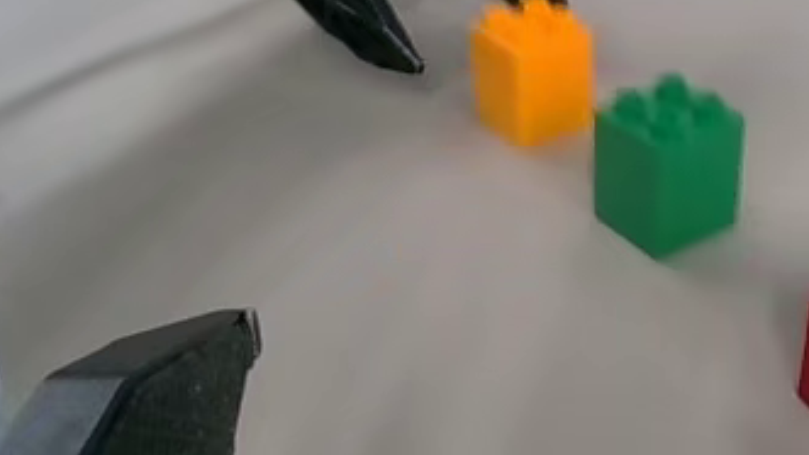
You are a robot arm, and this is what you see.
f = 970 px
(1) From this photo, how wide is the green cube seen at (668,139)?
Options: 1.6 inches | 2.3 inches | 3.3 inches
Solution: 1.6 inches
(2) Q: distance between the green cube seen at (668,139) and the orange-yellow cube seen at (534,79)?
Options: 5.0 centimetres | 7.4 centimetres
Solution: 7.4 centimetres
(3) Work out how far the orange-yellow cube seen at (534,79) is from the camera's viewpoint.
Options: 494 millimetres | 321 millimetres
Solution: 321 millimetres
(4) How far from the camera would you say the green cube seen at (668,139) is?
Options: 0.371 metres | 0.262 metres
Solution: 0.262 metres
